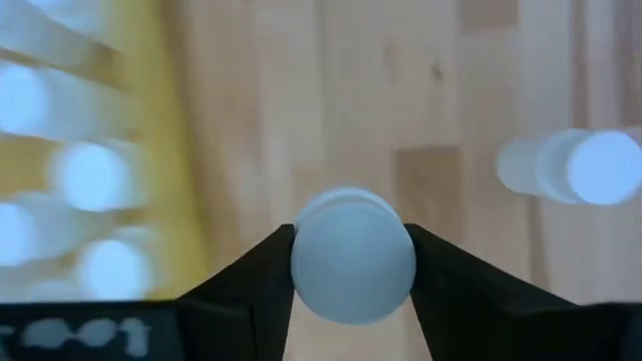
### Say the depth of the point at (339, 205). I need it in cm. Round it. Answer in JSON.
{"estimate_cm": 9}

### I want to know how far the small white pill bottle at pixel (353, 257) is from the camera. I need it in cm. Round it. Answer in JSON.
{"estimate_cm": 9}

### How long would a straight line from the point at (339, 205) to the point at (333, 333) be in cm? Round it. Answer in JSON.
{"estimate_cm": 18}

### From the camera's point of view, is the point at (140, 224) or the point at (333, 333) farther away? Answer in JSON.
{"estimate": "point at (333, 333)"}

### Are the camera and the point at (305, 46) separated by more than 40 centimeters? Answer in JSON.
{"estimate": false}

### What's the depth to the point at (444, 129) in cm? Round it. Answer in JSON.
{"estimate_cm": 22}

